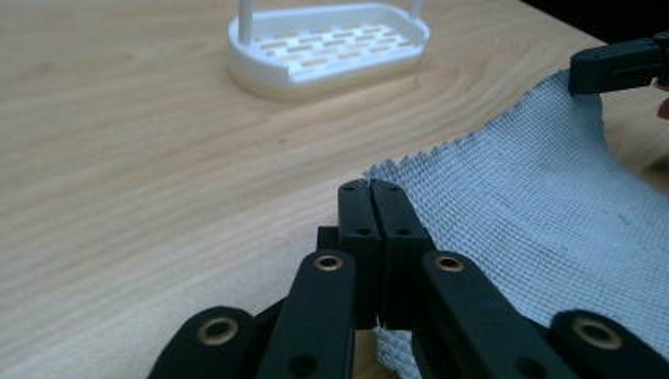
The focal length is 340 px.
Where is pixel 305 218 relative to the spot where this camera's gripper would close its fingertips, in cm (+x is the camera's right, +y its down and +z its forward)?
(-2.4, 0.7, 4.6)

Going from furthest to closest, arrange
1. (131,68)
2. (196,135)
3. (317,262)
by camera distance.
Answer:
(131,68) → (196,135) → (317,262)

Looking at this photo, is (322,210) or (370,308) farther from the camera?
(322,210)

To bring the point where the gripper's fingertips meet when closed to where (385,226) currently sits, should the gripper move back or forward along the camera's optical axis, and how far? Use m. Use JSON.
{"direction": "back", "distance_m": 0.031}

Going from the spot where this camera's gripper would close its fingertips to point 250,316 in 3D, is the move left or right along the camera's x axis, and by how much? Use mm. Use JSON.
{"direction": "left", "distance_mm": 25}

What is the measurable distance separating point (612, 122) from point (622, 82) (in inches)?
4.05

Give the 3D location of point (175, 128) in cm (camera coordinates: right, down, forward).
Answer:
(-8.4, -3.2, 18.2)

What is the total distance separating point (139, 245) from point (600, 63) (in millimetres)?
262

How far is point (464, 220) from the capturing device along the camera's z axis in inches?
6.60

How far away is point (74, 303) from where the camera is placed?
0.115 metres

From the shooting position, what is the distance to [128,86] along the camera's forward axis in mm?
198

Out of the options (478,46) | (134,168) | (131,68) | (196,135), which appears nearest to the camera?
(134,168)

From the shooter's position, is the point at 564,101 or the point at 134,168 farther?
the point at 564,101

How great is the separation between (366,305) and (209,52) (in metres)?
0.221

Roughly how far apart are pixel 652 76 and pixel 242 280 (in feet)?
0.864

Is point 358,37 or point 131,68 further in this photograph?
point 358,37

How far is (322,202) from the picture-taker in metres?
0.167

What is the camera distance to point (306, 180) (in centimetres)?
17.5

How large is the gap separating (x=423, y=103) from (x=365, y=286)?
7.69 inches

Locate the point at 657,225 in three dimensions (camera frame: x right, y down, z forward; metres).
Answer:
(0.187, 0.021, 0.196)

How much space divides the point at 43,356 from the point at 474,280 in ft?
0.415

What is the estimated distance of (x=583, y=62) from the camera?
202 mm

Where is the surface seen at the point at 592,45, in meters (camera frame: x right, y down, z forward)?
(0.317, -0.176, 0.414)

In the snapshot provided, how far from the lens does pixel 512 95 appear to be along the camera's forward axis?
11.12 inches

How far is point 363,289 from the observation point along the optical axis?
8.1cm

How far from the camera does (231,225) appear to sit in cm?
14.9

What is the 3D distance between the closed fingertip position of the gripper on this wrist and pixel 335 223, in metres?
0.049
